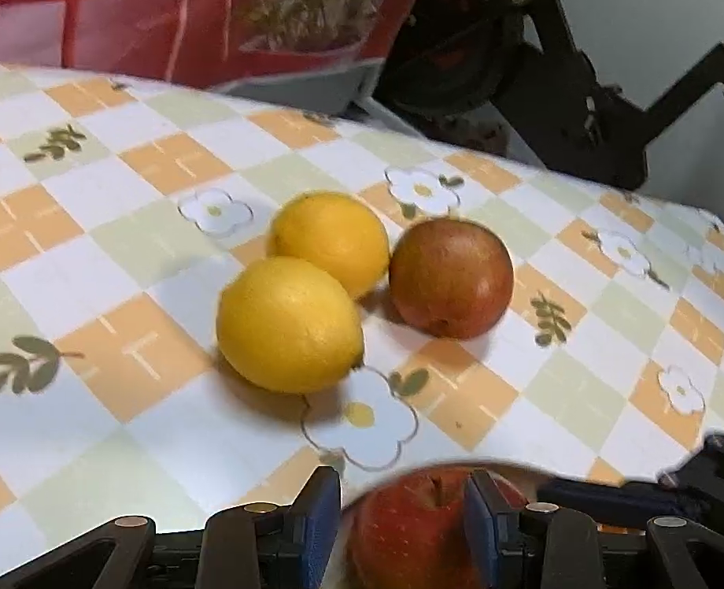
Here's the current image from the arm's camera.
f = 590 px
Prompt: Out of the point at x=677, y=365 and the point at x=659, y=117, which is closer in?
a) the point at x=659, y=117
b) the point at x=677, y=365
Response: b

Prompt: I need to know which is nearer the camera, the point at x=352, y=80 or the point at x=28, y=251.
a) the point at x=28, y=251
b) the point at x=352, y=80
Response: a

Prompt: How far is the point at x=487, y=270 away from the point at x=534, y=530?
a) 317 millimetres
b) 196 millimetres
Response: b

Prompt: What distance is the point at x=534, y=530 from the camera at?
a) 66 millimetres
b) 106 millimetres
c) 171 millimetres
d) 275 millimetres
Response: b

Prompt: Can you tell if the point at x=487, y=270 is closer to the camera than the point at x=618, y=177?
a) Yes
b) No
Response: a

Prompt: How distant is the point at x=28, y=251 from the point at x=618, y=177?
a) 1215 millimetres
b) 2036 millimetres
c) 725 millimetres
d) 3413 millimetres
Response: a

